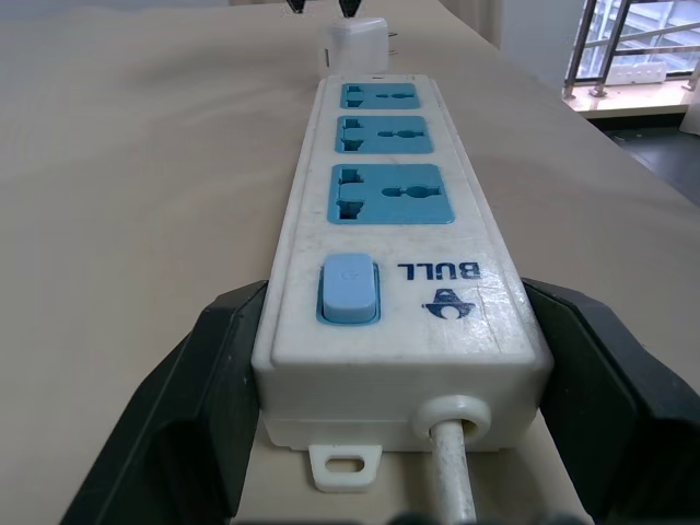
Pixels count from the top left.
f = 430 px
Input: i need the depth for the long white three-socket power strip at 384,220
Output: 11.2 centimetres
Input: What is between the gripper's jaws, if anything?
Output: A white power strip
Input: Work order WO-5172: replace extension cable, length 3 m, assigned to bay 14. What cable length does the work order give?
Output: The work order gives a cable length of 3 m.
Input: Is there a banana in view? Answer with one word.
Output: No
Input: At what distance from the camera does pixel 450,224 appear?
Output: 11.0 centimetres
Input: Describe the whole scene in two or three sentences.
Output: A white power strip with blue sockets and a blue switch lies on a pale beige surface, between two black gripper jaws. A white plug-like item sits just past its far end, and a white cable comes out of the near end. At the upper right, a window with dark frames lets in bright light.
